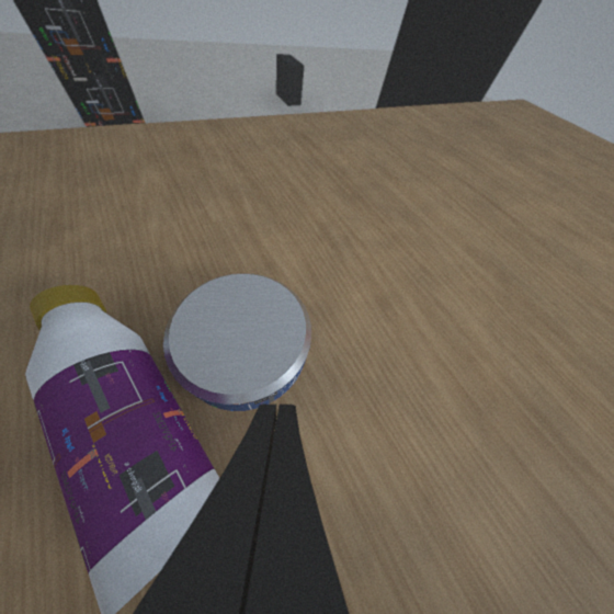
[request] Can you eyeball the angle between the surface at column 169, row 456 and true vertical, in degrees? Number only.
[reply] 48
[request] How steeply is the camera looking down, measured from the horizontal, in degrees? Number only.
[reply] 58
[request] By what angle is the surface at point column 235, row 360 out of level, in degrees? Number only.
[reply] 0
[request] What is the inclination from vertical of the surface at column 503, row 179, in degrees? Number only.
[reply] 90
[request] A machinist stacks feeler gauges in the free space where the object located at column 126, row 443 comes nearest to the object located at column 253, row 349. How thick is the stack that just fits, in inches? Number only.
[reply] 0.2
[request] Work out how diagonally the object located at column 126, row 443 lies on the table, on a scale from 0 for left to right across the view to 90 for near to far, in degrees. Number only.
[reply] 49
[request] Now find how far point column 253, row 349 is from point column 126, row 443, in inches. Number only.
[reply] 2.5
